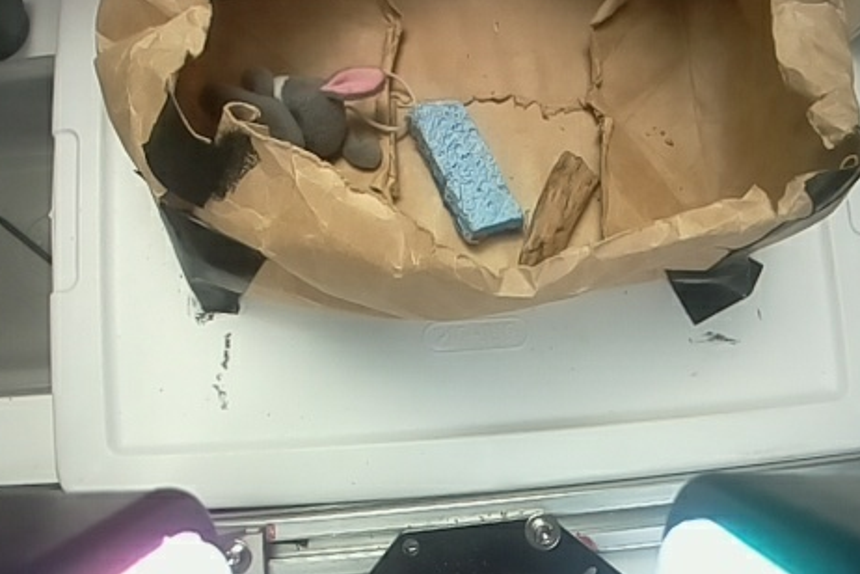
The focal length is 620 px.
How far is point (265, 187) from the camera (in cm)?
17.3
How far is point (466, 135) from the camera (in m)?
0.280
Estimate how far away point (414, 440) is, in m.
0.288
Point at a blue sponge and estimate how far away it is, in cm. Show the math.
Position in the image: (475, 192)
Endpoints: (433, 103), (495, 233)
Apparent span = √((495 - 433)² + (233 - 103)²) = 144 px
Actual span ≈ 6.6 cm
Depth = focal length · actual span / apparent span = 620 · 6.6 / 144 = 28.4 cm
